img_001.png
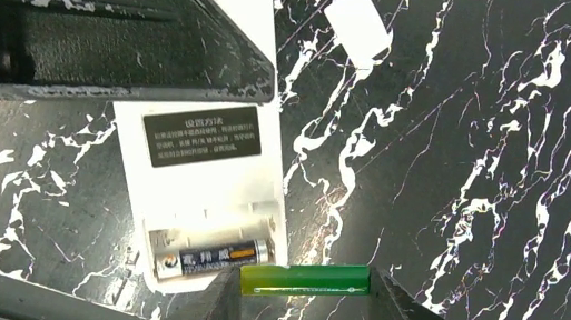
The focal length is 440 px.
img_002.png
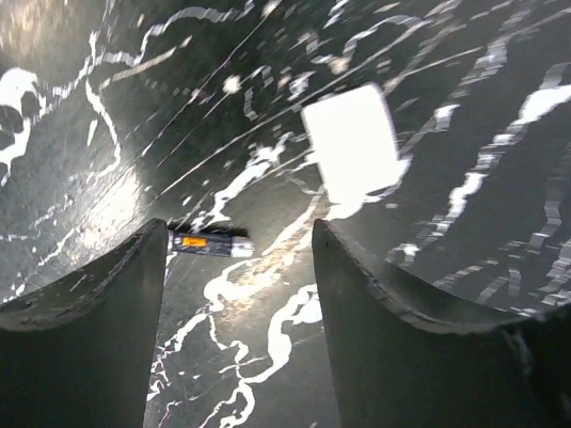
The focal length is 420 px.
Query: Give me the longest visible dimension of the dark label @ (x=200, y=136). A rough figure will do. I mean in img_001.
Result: Somewhere around 4 centimeters.
